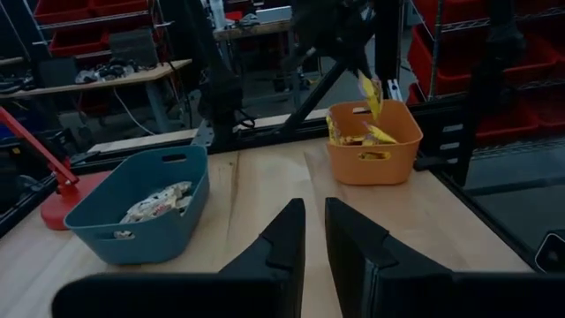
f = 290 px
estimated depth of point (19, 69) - 2.99 meters
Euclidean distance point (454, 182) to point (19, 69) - 4.11 meters
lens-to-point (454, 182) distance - 0.44 meters
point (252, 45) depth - 3.42 meters
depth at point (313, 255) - 0.35 meters
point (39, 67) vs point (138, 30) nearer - Point (39, 67)
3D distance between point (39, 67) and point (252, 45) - 2.06 meters
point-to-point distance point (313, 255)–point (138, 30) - 3.28 meters
